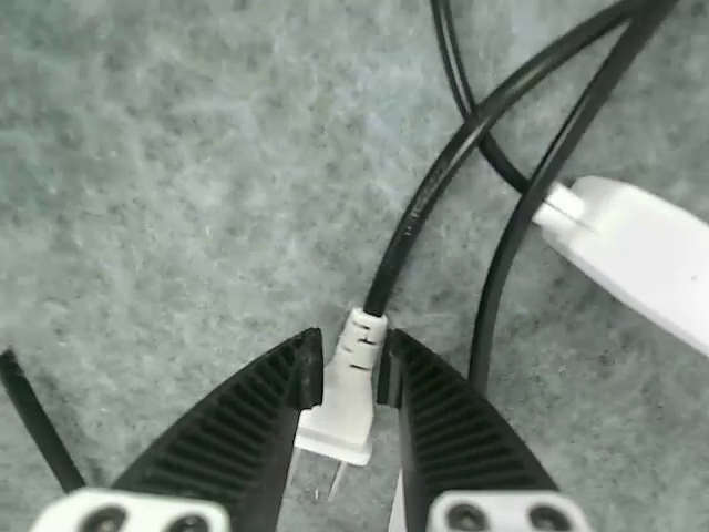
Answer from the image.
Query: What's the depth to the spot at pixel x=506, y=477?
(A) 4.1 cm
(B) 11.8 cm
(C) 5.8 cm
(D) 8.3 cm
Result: D
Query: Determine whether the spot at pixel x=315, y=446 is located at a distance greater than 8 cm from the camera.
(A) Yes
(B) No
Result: A
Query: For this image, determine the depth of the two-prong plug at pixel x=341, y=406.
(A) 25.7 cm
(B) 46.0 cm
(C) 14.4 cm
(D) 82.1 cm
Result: C
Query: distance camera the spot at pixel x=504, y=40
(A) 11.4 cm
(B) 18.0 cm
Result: A
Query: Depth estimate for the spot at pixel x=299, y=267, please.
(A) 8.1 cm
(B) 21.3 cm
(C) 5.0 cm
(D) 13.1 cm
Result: D
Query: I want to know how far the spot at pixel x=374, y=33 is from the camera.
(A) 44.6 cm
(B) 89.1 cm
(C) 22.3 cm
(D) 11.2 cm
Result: D
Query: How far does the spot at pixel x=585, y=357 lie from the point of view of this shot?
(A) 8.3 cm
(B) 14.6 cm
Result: B
